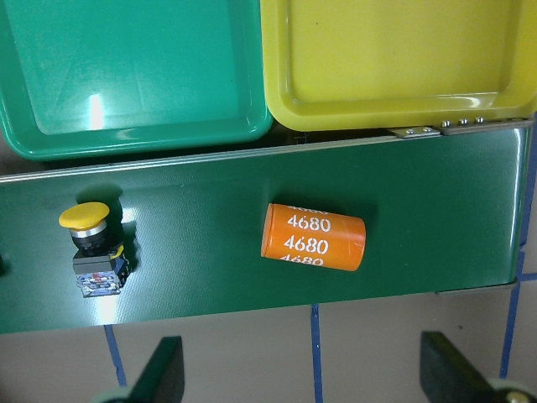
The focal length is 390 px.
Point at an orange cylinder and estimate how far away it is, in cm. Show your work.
Position in the image: (299, 235)
Opposite edges: (263, 229), (364, 245)
Size in pixels = sqrt((364 - 263)**2 + (245 - 229)**2) = 102 px
Physical size ~ 8.4 cm
Depth = focal length * physical size / size in pixels = 390 * 8.4 / 102 = 32.1 cm
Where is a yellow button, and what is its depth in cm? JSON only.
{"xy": [85, 216], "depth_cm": 31.7}
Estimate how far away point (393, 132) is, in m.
0.344
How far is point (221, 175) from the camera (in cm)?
32.9
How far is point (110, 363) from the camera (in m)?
0.477
